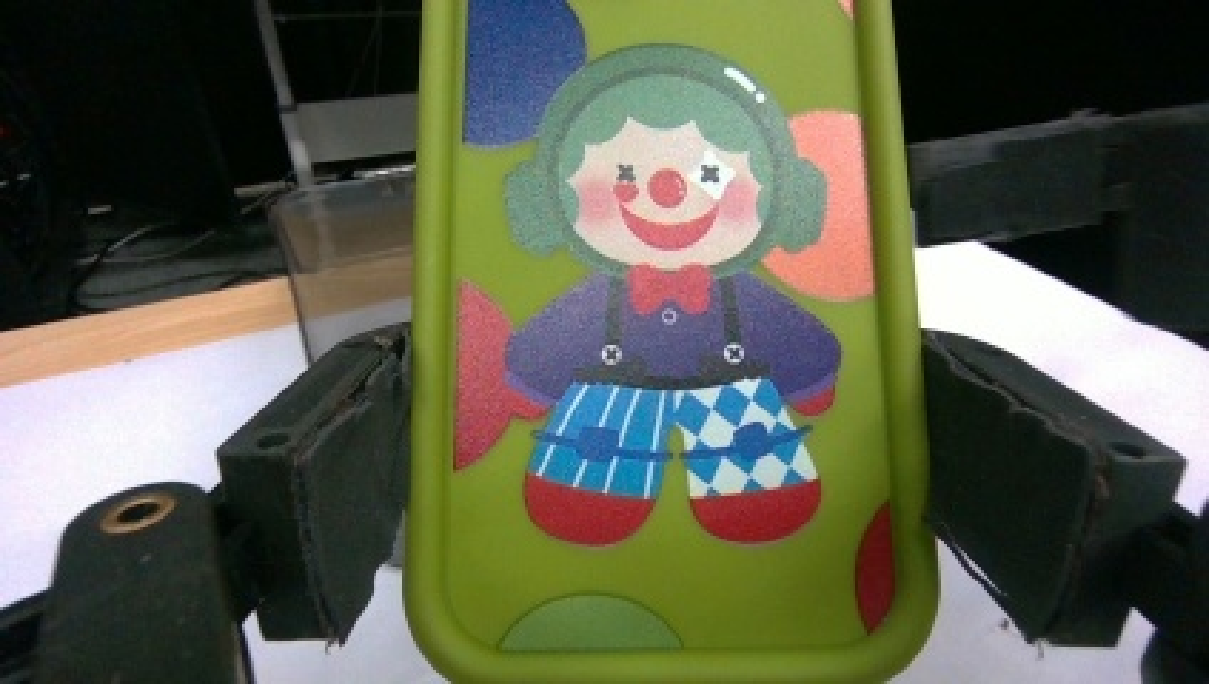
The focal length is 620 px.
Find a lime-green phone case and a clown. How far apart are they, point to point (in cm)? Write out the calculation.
Lime-green phone case: pixel (668, 534), depth ~ 8.4 cm
Clown: pixel (665, 186), depth ~ 9.1 cm
Offset across the image ~ 4.9 cm
Depth offset = 9.1 - 8.4 = 0.7 cm
Distance = sqrt(offset across the image**2 + depth offset**2) = sqrt(4.9**2 + 0.7**2) = 4.9 cm
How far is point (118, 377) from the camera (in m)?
0.336
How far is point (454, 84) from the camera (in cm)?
9.2
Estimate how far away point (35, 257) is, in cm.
133.1
